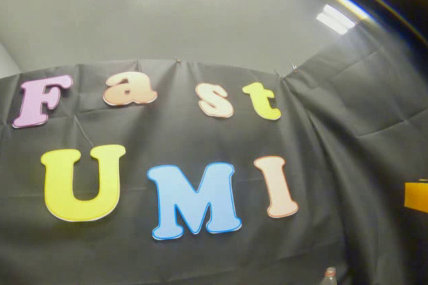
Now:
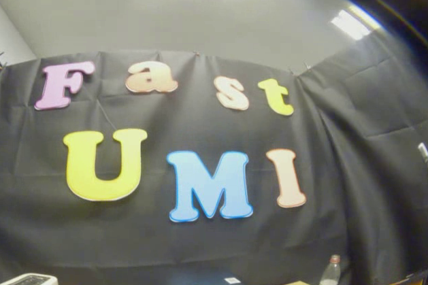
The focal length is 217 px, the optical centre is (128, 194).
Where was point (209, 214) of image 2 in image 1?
[195, 230]
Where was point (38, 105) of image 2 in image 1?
[16, 123]
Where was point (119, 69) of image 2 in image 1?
[97, 81]
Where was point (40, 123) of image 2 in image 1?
[18, 142]
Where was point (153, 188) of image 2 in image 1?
[134, 205]
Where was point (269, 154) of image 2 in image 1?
[257, 163]
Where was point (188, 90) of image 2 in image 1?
[169, 100]
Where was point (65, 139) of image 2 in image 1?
[42, 159]
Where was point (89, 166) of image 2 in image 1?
[67, 185]
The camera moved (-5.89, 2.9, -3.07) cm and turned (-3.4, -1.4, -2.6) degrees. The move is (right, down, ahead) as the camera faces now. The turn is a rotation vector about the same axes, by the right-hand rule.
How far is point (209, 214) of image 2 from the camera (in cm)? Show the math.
In image 1: (195, 230)
Lens distortion: too large to triangulate
Depth ≈ 81.2 cm
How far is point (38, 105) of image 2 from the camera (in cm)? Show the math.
In image 1: (16, 123)
Lens distortion: too large to triangulate
Depth ≈ 95.0 cm
